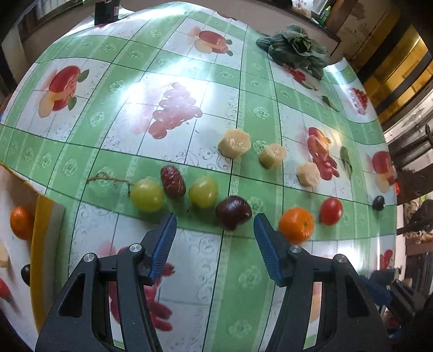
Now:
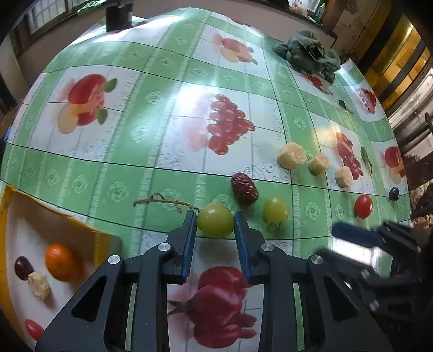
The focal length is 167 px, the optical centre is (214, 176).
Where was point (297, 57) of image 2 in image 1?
[278, 50]
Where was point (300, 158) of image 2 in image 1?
[241, 145]
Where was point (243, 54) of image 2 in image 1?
[219, 45]
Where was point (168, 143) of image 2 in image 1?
[115, 127]
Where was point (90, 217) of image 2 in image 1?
[48, 188]
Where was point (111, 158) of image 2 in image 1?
[71, 139]
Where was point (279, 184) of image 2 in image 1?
[214, 173]
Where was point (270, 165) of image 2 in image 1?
[208, 152]
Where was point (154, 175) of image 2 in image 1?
[98, 155]
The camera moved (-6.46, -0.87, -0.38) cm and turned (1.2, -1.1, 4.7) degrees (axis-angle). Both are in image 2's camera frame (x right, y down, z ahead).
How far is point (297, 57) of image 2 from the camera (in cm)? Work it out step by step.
Match in image 1: (278, 50)
Lens distortion: too large to triangulate
Depth ~ 26.8 cm
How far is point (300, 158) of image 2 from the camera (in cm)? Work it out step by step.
Match in image 1: (241, 145)
Lens distortion: too large to triangulate
Depth ~ 16.0 cm
